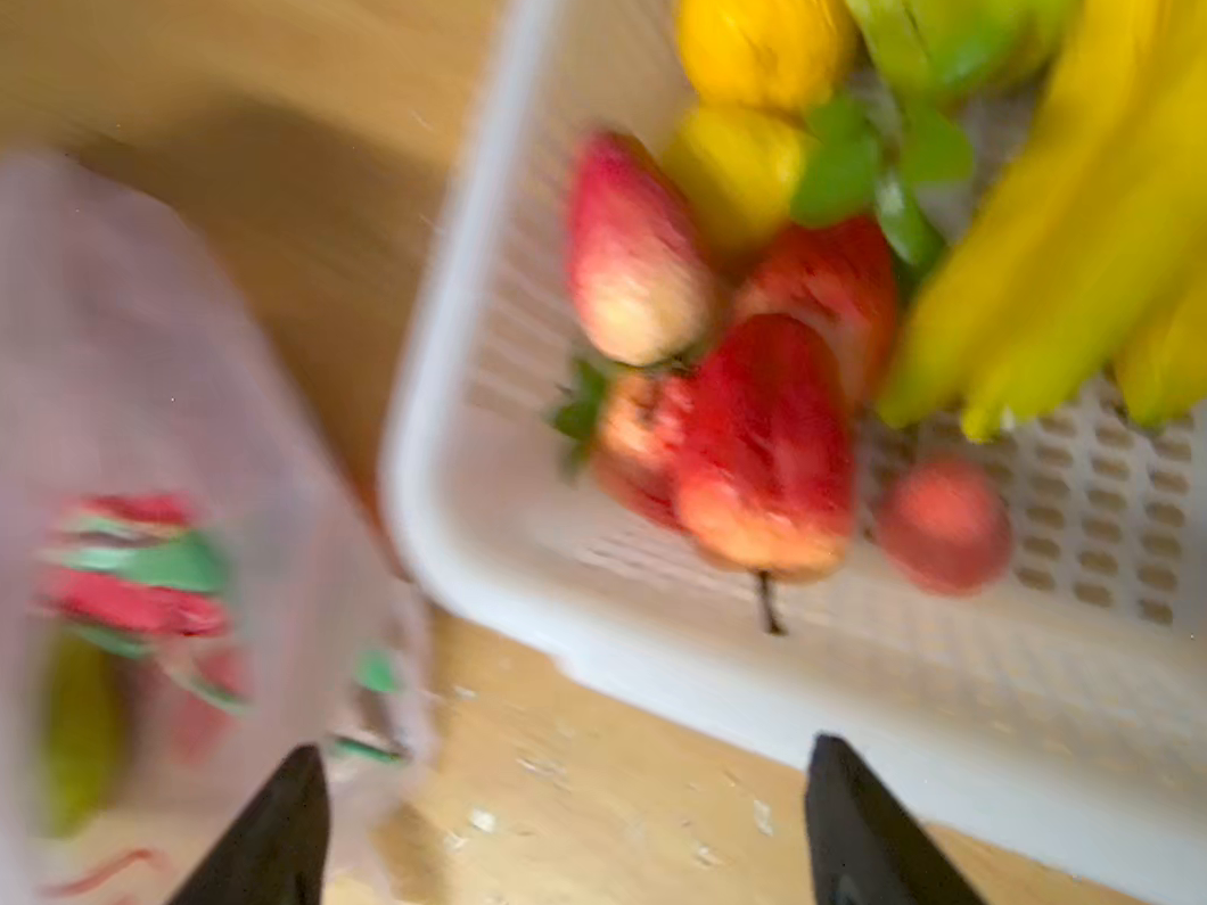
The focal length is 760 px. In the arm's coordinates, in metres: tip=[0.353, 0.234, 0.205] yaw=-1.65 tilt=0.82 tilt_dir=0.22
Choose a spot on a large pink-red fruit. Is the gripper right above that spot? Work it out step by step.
Large pink-red fruit: pixel (827, 280)
Going straight down, the gripper lands at: (669, 697)
Gap right in the image ≈ 0.048 m
Gap up in the image ≈ 0.109 m
Image right, in the arm's axes = (cos(yaw), sin(yaw)) = (cos(-1.65), sin(-1.65)) = (-0.079, -0.997)
Image up, in the arm's axes = (-sin(yaw), cos(yaw)) = (0.997, -0.079)
Move = gap right * image right + gap up * image up = 0.048 * (-0.079, -0.997) + 0.109 * (0.997, -0.079) = (0.105, -0.056) m
Target = tip + move = (0.353, 0.234) + (0.105, -0.056) = (0.458, 0.178) m
Distance to move = sqrt(0.105^2 + (-0.056)^2) = 0.119 m
Lined up (within 0.02 m)? 0.119 >= 0.02, so no
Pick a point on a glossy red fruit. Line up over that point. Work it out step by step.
Glossy red fruit: pixel (941, 517)
Going straight down, the gripper lands at: (669, 697)
Gap right in the image ≈ 0.071 m
Gap up in the image ≈ 0.041 m
Image right, in the arm's axes = (cos(yaw), sin(yaw)) = (cos(-1.65), sin(-1.65)) = (-0.079, -0.997)
Image up, in the arm's axes = (-sin(yaw), cos(yaw)) = (0.997, -0.079)
Move = gap right * image right + gap up * image up = 0.071 * (-0.079, -0.997) + 0.041 * (0.997, -0.079) = (0.035, -0.074) m
Target = tip + move = (0.353, 0.234) + (0.035, -0.074) = (0.388, 0.160) m
Distance to move = sqrt(0.035^2 + (-0.074)^2) = 0.082 m
Lined up before moving (within 0.02 m)? 0.082 >= 0.02, so no
